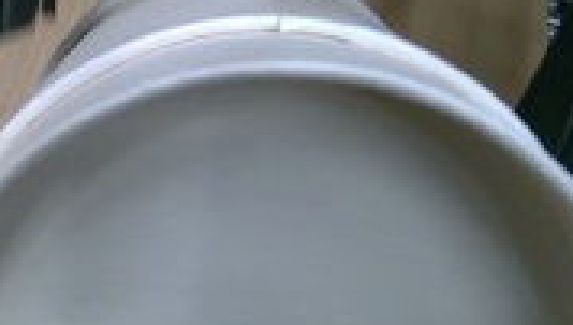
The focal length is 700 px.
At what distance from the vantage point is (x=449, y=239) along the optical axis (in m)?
0.07

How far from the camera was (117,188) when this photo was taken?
2.63 inches

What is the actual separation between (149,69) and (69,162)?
12mm

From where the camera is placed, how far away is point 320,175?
70 mm

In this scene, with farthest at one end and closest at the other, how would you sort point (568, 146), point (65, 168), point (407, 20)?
point (407, 20) → point (568, 146) → point (65, 168)

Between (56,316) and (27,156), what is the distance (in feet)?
0.06

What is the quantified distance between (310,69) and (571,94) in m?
0.07

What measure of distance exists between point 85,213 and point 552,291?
4.7 centimetres

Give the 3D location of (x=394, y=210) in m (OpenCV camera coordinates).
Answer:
(0.010, 0.005, 0.072)

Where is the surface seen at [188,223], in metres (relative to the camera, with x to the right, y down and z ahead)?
(-0.010, 0.006, 0.069)

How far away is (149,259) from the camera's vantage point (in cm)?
6.9

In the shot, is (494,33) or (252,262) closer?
(252,262)

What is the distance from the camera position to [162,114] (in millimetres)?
66

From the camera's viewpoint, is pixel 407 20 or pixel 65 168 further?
pixel 407 20

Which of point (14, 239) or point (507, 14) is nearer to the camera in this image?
point (14, 239)

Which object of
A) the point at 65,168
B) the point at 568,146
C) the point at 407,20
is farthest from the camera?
the point at 407,20

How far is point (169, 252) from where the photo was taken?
69mm

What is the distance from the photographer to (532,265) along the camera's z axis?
0.07m

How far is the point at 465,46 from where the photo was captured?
31.3 centimetres

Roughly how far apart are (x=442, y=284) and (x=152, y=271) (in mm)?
29

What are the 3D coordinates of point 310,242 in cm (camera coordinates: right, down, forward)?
(0.2, 0.8, 7.2)

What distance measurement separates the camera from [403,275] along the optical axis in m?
0.07

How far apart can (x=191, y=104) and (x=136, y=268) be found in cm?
1.8
